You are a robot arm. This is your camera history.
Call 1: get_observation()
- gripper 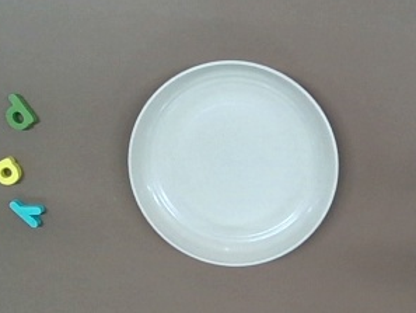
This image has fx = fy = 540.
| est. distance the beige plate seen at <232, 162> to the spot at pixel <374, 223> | 155 mm. |
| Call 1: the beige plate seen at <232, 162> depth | 533 mm. |
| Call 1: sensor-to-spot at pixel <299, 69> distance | 509 mm. |
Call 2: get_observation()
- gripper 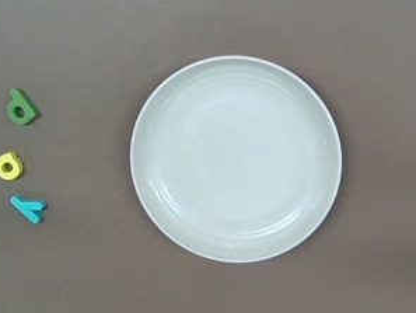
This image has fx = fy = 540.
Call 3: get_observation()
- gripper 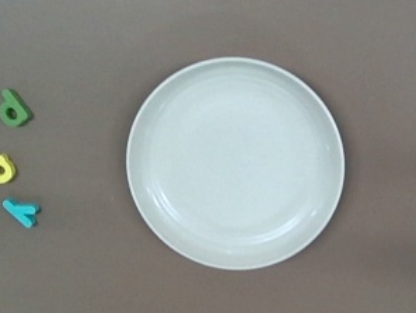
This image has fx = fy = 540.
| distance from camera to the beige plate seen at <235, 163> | 514 mm. |
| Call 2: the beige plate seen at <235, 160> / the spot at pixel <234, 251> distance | 92 mm. |
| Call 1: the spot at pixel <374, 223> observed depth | 528 mm. |
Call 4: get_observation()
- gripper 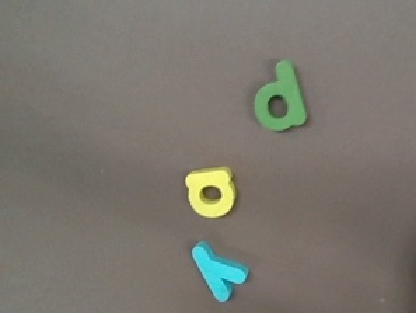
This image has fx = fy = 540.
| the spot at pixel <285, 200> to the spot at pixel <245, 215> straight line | 24 mm. |
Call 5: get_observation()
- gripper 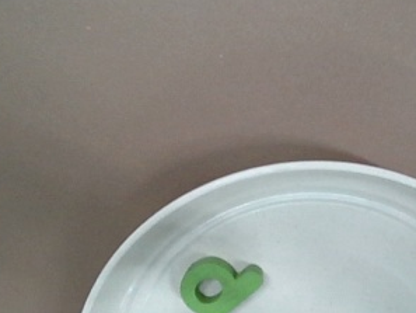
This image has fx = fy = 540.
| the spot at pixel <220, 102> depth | 221 mm. |
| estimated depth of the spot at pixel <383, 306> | 220 mm. |
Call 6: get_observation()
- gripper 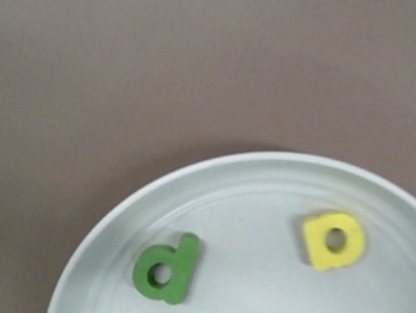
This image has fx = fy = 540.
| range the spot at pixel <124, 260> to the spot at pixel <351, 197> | 103 mm. |
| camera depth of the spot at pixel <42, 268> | 260 mm. |
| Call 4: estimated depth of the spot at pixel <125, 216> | 315 mm. |
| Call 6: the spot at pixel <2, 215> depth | 258 mm. |
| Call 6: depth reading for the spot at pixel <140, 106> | 244 mm. |
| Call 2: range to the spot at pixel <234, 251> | 542 mm. |
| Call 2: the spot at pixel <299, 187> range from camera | 523 mm. |
